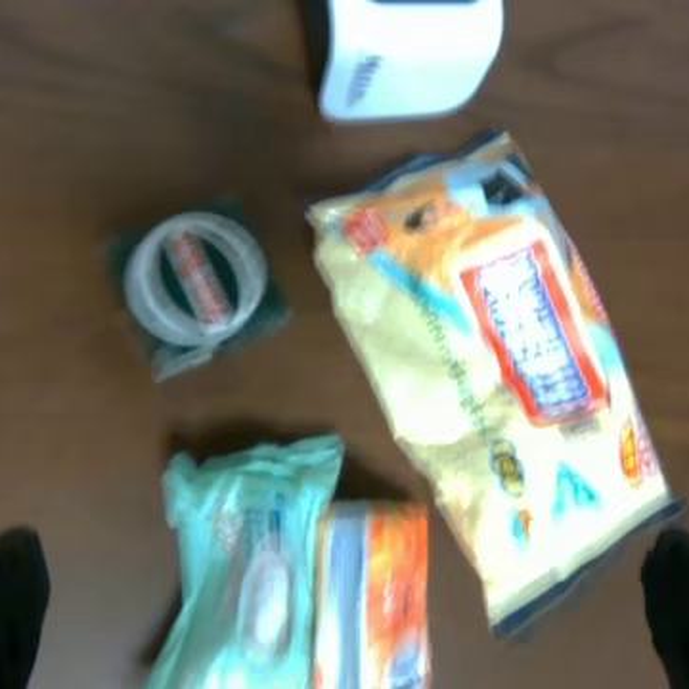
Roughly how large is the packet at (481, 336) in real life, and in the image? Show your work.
Actual size ~ 19.8 cm
Endpoints: (401, 169), (590, 561)
Apparent size = sqrt((590 - 401)**2 + (561 - 169)**2) = 435 px
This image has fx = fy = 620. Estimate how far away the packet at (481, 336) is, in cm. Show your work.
Distance from the camera = focal length * actual size / apparent size = 620 * 19.8 / 435 = 28.2 cm
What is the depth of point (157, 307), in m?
0.26
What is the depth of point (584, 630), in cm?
30.9
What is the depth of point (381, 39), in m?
0.28
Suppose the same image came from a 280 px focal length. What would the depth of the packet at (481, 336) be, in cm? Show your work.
Distance from the camera = focal length * actual size / apparent size = 280 * 19.8 / 435 = 12.7 cm
